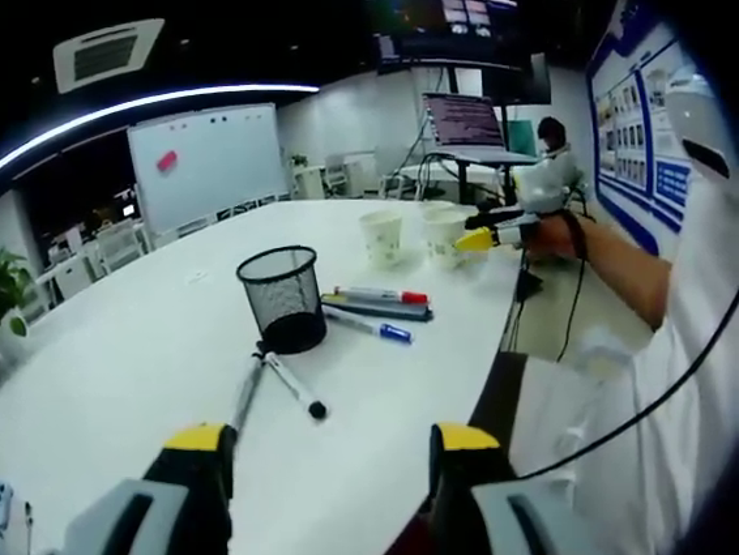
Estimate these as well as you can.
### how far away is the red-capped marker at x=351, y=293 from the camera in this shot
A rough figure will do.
38 centimeters

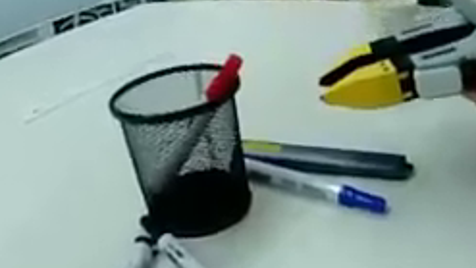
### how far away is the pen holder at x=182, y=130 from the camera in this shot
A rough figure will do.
24 centimeters

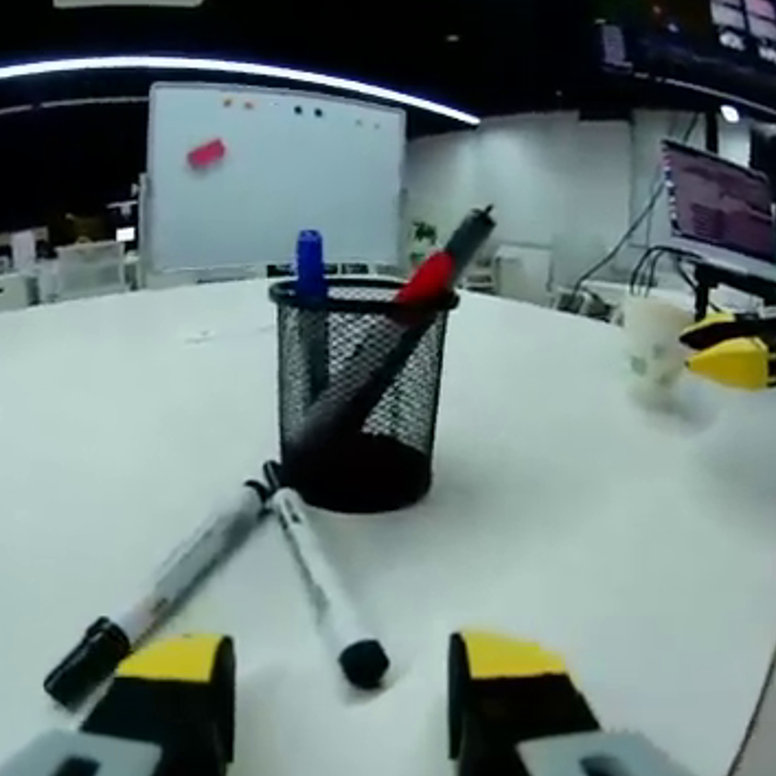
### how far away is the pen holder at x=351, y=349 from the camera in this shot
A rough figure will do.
18 centimeters

